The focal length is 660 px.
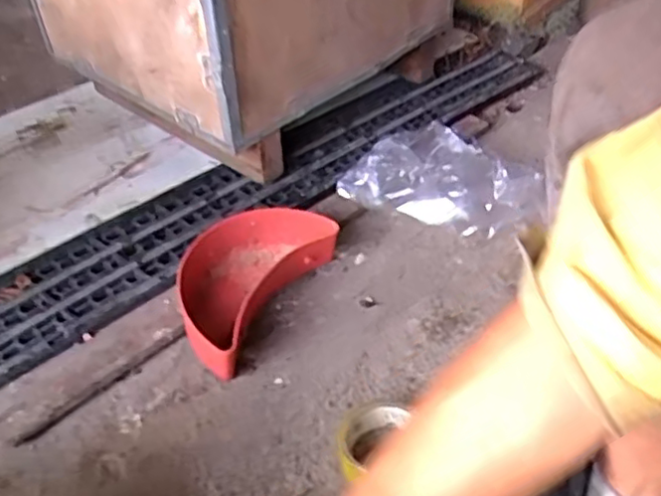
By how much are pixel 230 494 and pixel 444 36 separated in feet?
3.488

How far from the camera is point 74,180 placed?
3.601ft

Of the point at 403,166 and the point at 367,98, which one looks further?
the point at 367,98

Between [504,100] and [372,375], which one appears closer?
[372,375]

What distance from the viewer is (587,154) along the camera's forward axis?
1.001ft

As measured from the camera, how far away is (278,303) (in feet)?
3.027

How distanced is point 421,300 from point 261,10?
1.456ft

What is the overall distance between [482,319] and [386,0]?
552mm

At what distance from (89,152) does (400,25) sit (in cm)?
56.9

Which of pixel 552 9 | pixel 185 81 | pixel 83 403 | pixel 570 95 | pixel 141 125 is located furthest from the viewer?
pixel 552 9

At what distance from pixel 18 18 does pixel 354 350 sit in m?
1.371

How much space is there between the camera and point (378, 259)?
3.229 feet

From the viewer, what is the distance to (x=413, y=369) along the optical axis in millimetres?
819

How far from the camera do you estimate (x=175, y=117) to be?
1021 mm

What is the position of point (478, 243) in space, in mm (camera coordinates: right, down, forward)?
(224, -8, 987)

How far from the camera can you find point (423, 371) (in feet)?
2.668

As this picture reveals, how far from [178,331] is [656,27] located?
698 millimetres

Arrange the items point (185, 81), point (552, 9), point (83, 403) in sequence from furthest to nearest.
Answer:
point (552, 9), point (185, 81), point (83, 403)

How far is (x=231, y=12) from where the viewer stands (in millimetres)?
832

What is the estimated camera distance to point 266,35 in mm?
909

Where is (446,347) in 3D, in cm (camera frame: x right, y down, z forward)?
(14.9, 12.7, 83.7)

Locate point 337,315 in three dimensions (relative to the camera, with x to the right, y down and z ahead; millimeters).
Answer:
(10, 93, 909)
